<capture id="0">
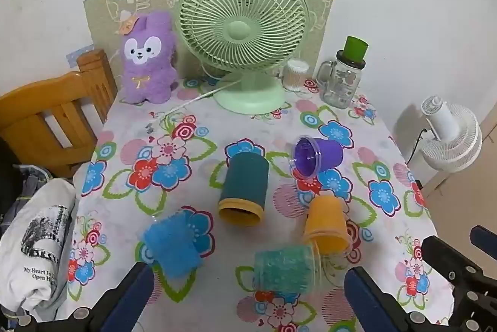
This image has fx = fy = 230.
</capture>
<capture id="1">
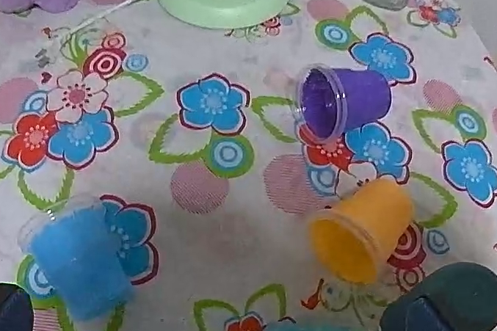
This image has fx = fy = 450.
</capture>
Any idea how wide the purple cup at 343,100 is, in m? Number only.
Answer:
0.067
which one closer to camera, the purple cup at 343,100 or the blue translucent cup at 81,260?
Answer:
blue translucent cup
